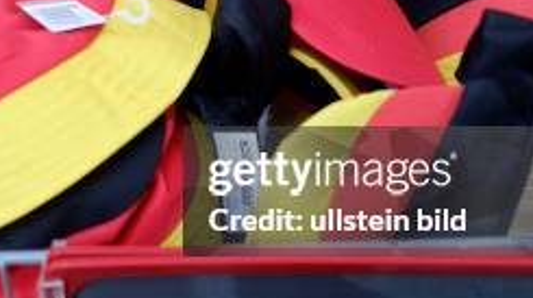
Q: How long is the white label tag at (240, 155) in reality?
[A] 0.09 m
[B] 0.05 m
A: B
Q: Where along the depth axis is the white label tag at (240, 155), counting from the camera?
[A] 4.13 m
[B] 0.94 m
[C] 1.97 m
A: B
